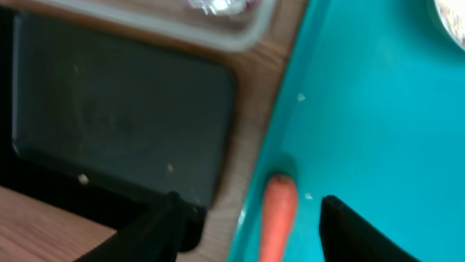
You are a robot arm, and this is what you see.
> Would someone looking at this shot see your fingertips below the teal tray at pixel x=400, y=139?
yes
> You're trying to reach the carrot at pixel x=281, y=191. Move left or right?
right
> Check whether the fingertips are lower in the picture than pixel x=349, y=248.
no
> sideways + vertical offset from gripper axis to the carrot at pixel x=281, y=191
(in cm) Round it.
3 centimeters right, 10 centimeters down
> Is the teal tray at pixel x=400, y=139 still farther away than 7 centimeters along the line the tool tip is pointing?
yes
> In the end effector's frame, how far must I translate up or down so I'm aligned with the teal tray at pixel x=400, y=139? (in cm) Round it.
6 centimeters down
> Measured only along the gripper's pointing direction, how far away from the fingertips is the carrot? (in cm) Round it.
~11 centimeters
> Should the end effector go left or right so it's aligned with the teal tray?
right
